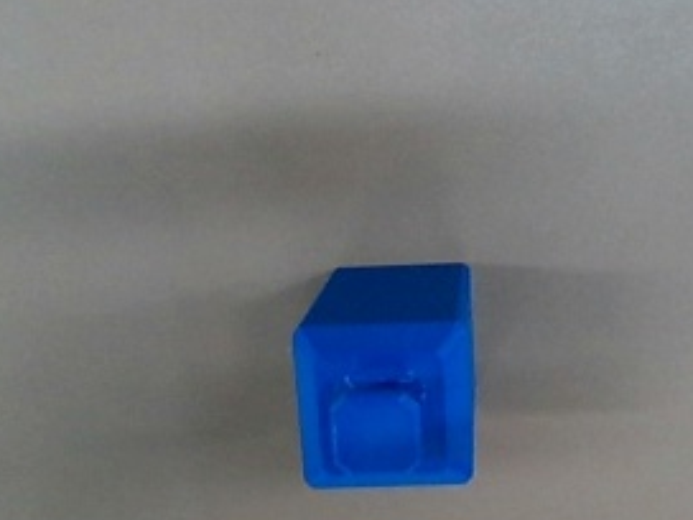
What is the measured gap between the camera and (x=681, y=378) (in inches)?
12.51

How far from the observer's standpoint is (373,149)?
1.033 ft

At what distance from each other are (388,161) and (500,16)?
5.8cm

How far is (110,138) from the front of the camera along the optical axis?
1.070 ft

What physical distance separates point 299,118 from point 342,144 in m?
0.016

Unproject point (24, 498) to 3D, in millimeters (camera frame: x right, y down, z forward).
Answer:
(-111, 83, 361)

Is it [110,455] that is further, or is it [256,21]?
[110,455]

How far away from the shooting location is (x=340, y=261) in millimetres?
325

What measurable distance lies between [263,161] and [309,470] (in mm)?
105

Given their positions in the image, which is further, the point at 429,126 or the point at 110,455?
the point at 110,455

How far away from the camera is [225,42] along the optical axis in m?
0.314

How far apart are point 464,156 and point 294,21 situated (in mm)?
68

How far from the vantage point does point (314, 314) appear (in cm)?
27.6

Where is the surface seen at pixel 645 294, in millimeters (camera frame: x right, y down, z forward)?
(98, 11, 313)

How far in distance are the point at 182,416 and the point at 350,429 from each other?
10.8 centimetres

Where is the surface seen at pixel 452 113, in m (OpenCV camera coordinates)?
(0.034, -0.046, 0.309)

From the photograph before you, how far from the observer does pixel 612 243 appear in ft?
1.019

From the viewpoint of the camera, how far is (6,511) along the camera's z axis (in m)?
0.363

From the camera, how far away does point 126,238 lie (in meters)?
0.333

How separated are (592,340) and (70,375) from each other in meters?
0.176
